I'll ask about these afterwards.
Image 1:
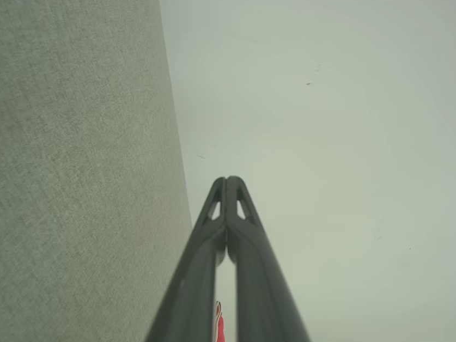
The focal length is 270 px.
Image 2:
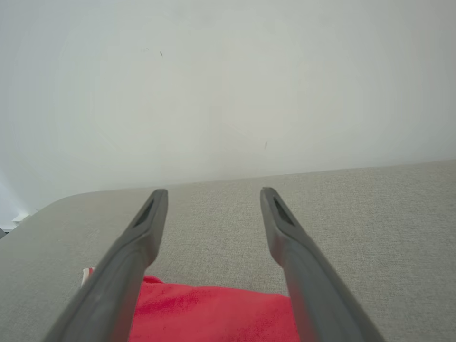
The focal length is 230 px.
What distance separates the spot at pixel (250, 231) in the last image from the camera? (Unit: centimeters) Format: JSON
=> {"estimate_cm": 28.5}
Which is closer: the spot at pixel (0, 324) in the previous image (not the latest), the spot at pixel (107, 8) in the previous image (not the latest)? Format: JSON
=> {"estimate": "spot at pixel (0, 324) in the previous image (not the latest)"}
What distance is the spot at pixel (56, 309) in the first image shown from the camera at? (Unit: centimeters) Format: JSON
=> {"estimate_cm": 17.1}
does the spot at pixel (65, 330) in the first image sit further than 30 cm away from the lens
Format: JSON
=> {"estimate": false}
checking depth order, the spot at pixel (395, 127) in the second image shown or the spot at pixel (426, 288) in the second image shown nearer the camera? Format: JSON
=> {"estimate": "spot at pixel (426, 288) in the second image shown"}
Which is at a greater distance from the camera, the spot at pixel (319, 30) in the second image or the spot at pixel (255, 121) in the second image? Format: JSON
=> {"estimate": "spot at pixel (255, 121) in the second image"}
